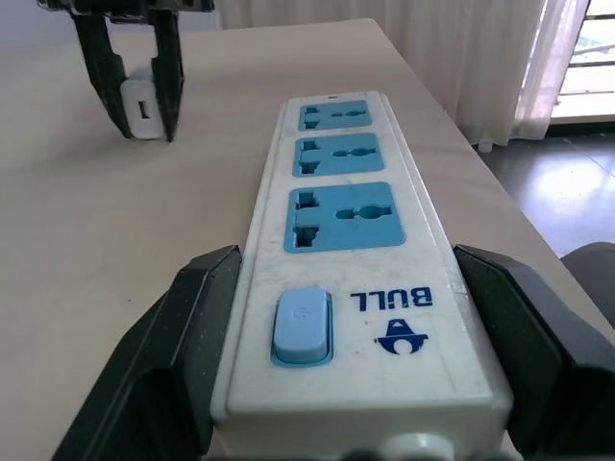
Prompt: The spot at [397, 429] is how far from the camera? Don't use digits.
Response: Seven centimetres

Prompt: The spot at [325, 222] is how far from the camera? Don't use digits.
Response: Eleven centimetres

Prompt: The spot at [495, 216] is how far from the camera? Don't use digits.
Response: Sixteen centimetres

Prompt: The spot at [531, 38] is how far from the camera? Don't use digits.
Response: One hundred seventeen centimetres

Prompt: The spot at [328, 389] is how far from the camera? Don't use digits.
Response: Seven centimetres

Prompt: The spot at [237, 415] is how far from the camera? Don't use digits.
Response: Seven centimetres

